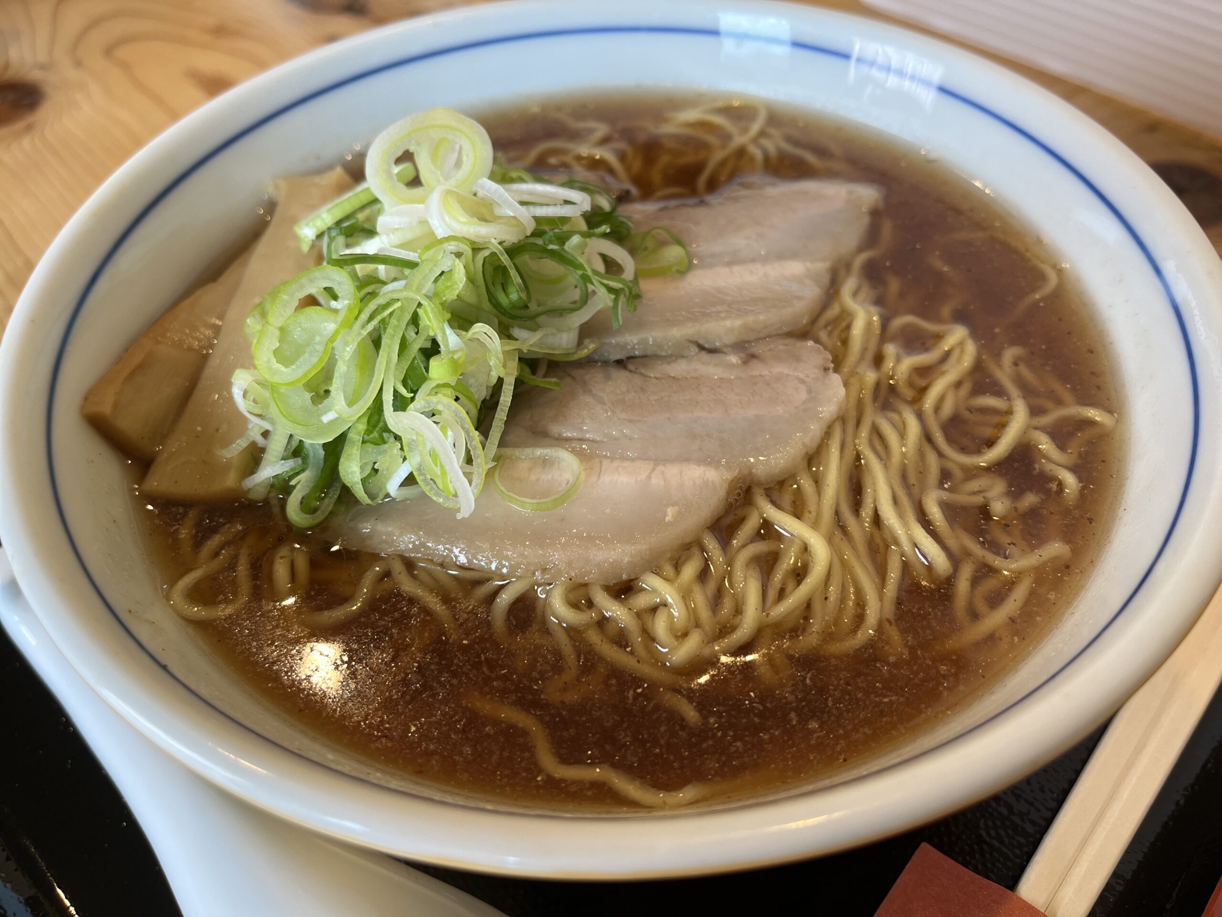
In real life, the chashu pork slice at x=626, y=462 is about 8.8 centimeters long.
